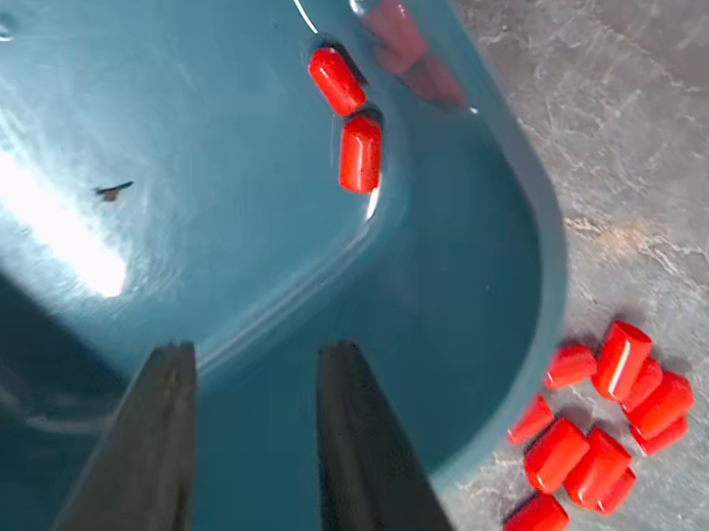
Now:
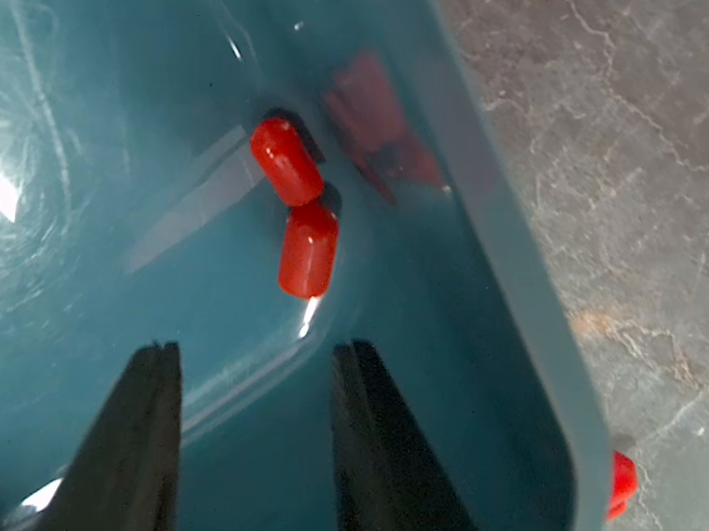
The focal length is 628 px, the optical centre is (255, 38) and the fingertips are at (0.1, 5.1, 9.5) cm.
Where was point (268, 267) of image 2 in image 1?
[330, 168]
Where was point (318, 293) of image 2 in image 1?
[371, 188]
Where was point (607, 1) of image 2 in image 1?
out of view
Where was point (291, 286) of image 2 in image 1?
[349, 183]
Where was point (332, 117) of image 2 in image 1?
[369, 47]
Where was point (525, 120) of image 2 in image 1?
[527, 50]
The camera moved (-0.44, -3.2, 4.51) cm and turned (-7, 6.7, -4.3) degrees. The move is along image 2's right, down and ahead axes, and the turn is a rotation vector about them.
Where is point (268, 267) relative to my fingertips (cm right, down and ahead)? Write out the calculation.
Same point in image 1: (330, 168)
Lens distortion: small
Corrected for the turn = (330, 168) rotated by (7, -6.7, 4.3) degrees = (249, 91)
Shift in y = 91 - 267 = -176 px
Pixels from centre = 91 - 38 = 53 px
Depth = (focal length * move down - pixels from centre * move ahead) / shift = (628 * (-3.2) - 53 * 4.51) / (-176) = (-2009.6 - 239.03) / (-176) = -2248.63 / (-176) = 12.8 cm
Right of the camera ≈ 0.3 cm
Down from the camera ≈ 4.4 cm
From the fingertips = (right, down, depth) - fingertips = (0.3, 4.4, 12.8) - (0.1, 5.1, 9.5) = (0.2, -0.7, 3.3) cm
Between the fingers? no
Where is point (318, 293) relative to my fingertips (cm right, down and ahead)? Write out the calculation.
Same point in image 1: (371, 188)
Lens distortion: small
Corrected for the turn = (371, 188) rotated by (7, -6.7, 4.3) degrees = (286, 113)
Shift in y = 113 - 293 = -180 px
Pixels from centre = 113 - 38 = 75 px
Depth = (focal length * move down - pixels from centre * move ahead) / shift = (628 * (-3.2) - 75 * 4.51) / (-180) = (-2009.6 - 338.25) / (-180) = -2347.85 / (-180) = 13.0 cm
Right of the camera ≈ 1.3 cm
Down from the camera ≈ 5.0 cm
From the fingertips = (right, down, depth) - fingertips = (1.3, 5.0, 13.0) - (0.1, 5.1, 9.5) = (1.2, -0.1, 3.5) cm
Between the fingers? no
